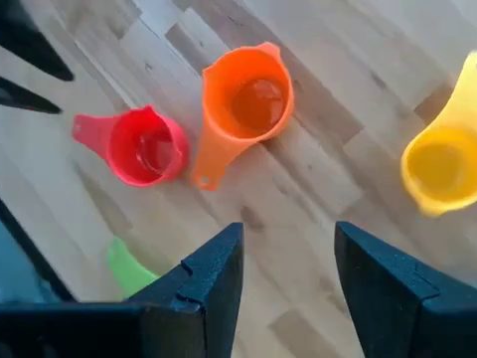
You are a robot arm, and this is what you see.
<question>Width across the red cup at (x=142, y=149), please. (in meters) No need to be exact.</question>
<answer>0.10 m</answer>
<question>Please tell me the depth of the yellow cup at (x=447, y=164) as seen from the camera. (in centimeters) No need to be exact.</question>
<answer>30 cm</answer>
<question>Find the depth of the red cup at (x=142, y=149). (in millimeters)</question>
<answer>375 mm</answer>
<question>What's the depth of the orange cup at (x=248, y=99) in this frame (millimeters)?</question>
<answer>344 mm</answer>
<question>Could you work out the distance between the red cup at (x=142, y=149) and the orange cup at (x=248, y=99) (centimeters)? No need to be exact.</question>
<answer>14 cm</answer>
